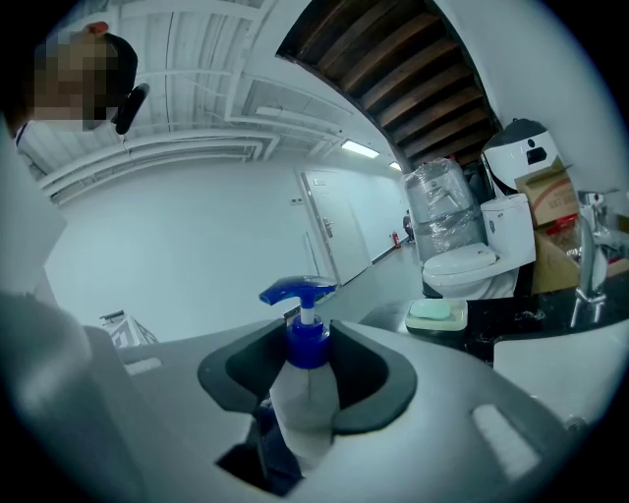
Estimate the camera's range to the spot at pixel (238, 120). Use metres.
=> Approximately 1.19 metres
So how far is the spot at pixel (221, 197) from the spot at pixel (208, 155) (metres)?
=> Approximately 0.59 metres
Find the real distance, not the image one, between the spot at pixel (238, 120) and the spot at pixel (196, 147). Use metres.
=> Approximately 0.68 metres
Ranking the spot at pixel (317, 141) and the spot at pixel (221, 197) by distance from the camera, which comes out farther?
=> The spot at pixel (317, 141)
